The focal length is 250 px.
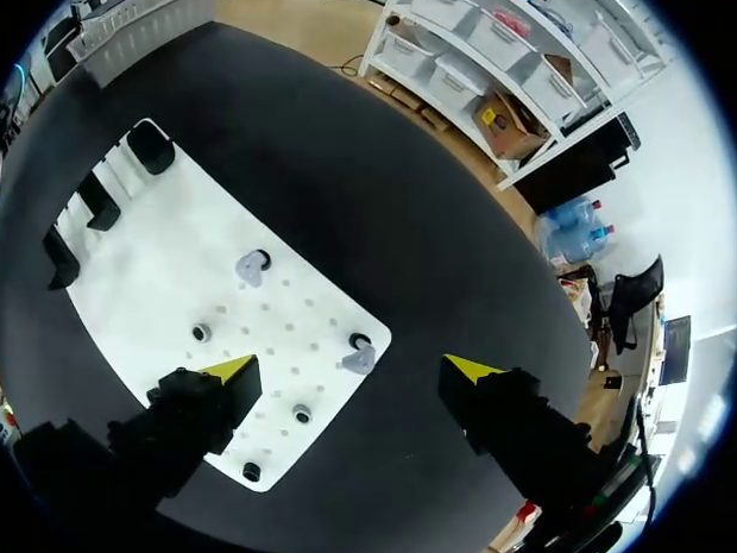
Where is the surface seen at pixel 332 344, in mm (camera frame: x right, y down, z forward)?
(-22, 43, 153)

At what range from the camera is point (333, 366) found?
15.1cm

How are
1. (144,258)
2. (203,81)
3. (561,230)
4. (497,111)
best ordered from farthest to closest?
(561,230) → (497,111) → (203,81) → (144,258)

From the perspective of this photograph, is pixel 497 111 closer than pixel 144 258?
No

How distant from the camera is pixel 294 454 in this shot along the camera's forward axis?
13.0 cm

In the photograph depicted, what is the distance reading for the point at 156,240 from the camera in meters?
0.125

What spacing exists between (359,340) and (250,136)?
7.09 inches

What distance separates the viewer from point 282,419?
134mm

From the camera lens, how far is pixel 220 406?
0.220 feet

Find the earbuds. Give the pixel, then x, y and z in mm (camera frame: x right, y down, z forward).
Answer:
(250,269), at (-59, -3, 117)

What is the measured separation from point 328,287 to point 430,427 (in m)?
0.135

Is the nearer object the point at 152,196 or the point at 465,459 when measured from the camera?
the point at 152,196

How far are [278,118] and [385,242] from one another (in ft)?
0.472

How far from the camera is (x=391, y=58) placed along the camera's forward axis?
1053 mm

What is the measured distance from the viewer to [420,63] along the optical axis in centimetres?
99.5

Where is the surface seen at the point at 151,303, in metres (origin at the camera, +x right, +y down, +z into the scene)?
(-0.141, 0.019, 0.119)

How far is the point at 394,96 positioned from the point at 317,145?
1.467 metres

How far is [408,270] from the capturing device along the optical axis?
18.4 centimetres
